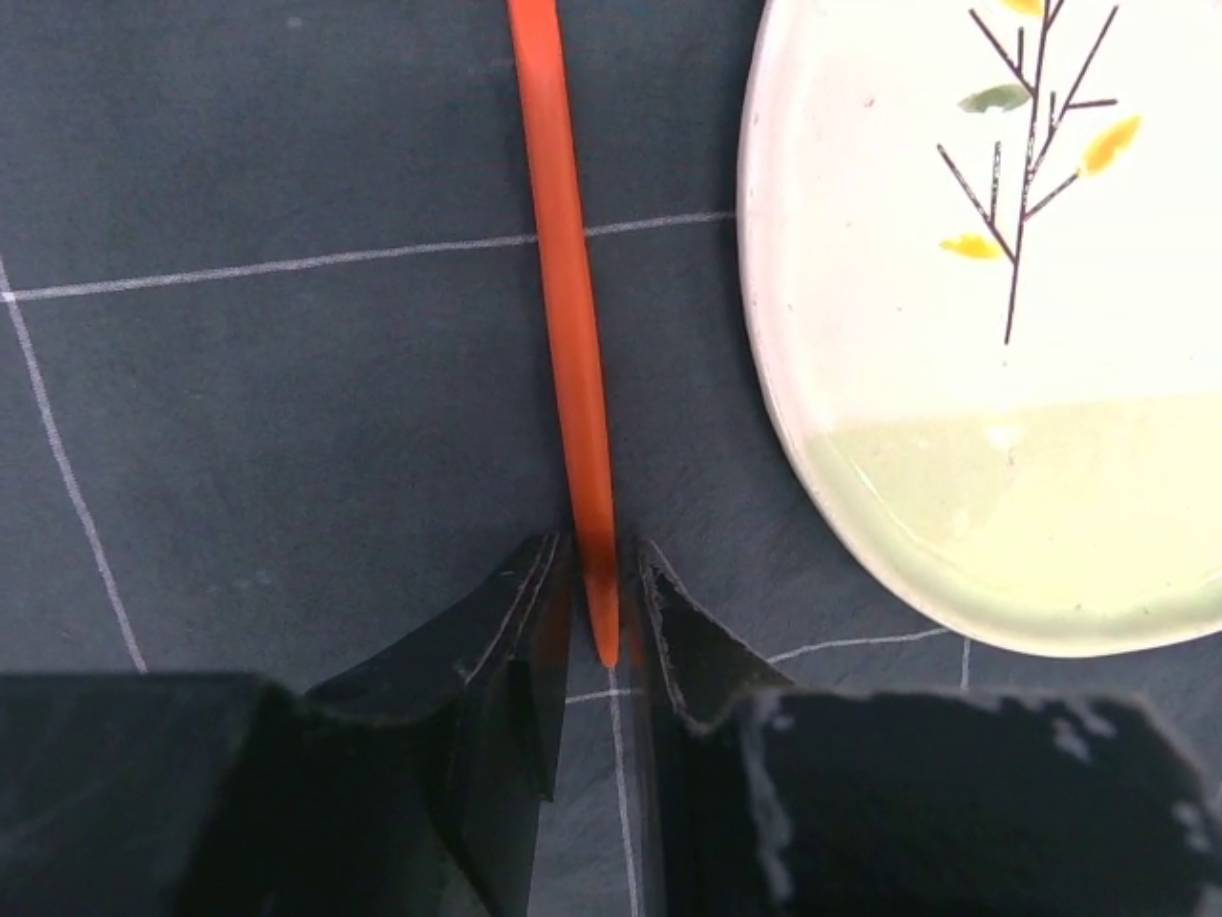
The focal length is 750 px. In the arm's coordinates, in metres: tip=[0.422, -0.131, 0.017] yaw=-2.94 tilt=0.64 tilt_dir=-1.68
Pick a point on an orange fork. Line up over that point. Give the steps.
Orange fork: at (596, 482)
Spot straight below the gripper: (596, 547)
Error right in the picture ≈ -0.001 m
Error up in the picture ≈ 0.015 m
Picture right, in the arm's axes = (cos(yaw), sin(yaw)) = (cos(-2.94), sin(-2.94)) = (-0.980, -0.200)
Picture up, in the arm's axes = (-sin(yaw), cos(yaw)) = (0.200, -0.980)
Move = error right * picture right + error up * picture up = -0.001 * (-0.980, -0.200) + 0.015 * (0.200, -0.980) = (0.004, -0.014) m
New position = tip + move = (0.422, -0.131) + (0.004, -0.014) = (0.426, -0.145) m
Distance to move = sqrt(0.004^2 + (-0.014)^2) = 0.015 m
Lined up before the move (within 0.02 m)? 0.015 < 0.02, so yes
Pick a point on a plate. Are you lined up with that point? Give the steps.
Plate: at (982, 182)
Spot straight below the gripper: (596, 547)
Error right in the picture ≈ 0.074 m
Error up in the picture ≈ 0.070 m
Picture right, in the arm's axes = (cos(yaw), sin(yaw)) = (cos(-2.94), sin(-2.94)) = (-0.980, -0.200)
Picture up, in the arm's axes = (-sin(yaw), cos(yaw)) = (0.200, -0.980)
Move = error right * picture right + error up * picture up = 0.074 * (-0.980, -0.200) + 0.070 * (0.200, -0.980) = (-0.059, -0.083) m
New position = tip + move = (0.422, -0.131) + (-0.059, -0.083) = (0.363, -0.214) m
Distance to move = sqrt((-0.059)^2 + (-0.083)^2) = 0.102 m
Lined up (within 0.02 m)? 0.102 >= 0.02, so no
